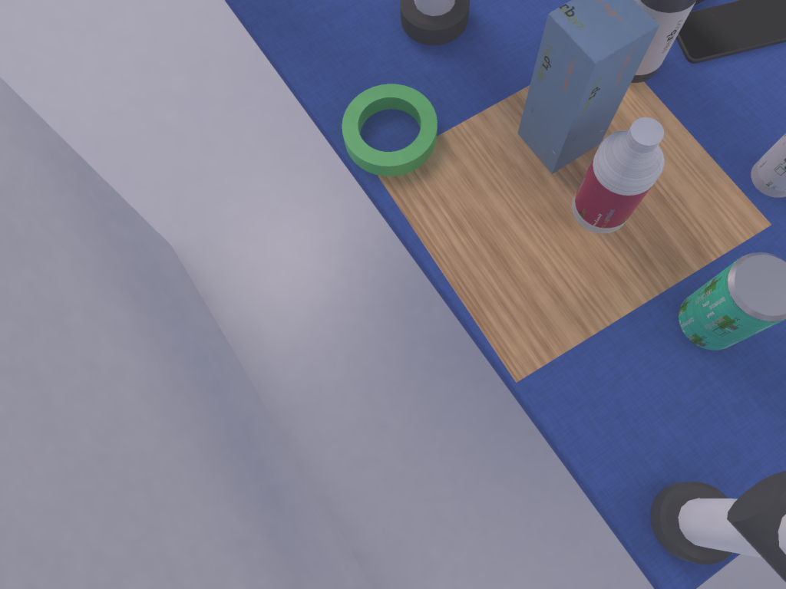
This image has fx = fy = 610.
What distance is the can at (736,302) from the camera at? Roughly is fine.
Looking through the camera, the can at (736,302) is about 55cm away.

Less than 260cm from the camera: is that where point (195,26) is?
yes

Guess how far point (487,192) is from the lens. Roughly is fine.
The depth of point (487,192) is 73cm.

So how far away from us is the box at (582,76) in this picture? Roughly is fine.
From the lens, the box at (582,76) is about 57cm away.

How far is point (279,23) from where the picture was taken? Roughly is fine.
The distance between the lens and point (279,23) is 82cm.

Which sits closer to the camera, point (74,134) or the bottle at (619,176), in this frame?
Of point (74,134) and the bottle at (619,176), the shallower in depth is the bottle at (619,176).

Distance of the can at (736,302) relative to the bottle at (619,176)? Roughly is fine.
The direct distance between the bottle at (619,176) and the can at (736,302) works out to 16cm.

